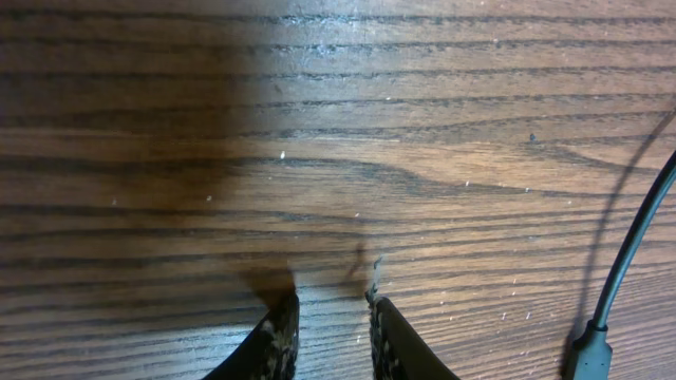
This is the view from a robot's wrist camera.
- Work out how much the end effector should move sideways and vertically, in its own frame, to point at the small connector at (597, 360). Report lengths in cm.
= right by 11.2, down by 5.8
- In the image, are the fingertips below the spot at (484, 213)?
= yes
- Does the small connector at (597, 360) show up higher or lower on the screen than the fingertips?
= lower
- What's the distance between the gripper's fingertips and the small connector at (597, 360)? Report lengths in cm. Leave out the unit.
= 13.0
